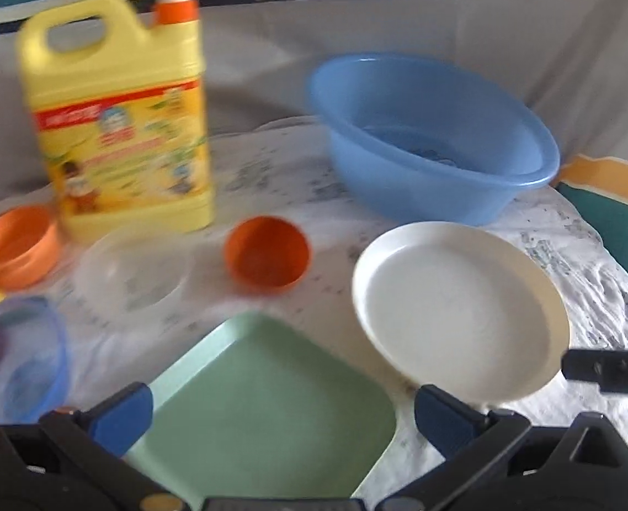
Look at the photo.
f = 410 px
Input: Camera distance of pixel [302, 205] (m)? Reply in plain English.
Output: Pixel [302, 205] is at a depth of 0.411 m.
Input: Can you measure pixel [561, 287] to pixel [548, 361] (m)? Reply in plain English.
Output: Pixel [561, 287] and pixel [548, 361] sit about 0.103 m from each other.
Input: Does the gap between the lens and pixel [564, 293] exceed 0.5 m? Answer yes or no.
Output: No
Input: Pixel [131, 19] nearer to the lens than pixel [5, 245]? Answer yes or no.
Output: Yes
Input: I need to know: is pixel [561, 287] over 0.2 m from the camera? Answer yes or no.
Output: Yes
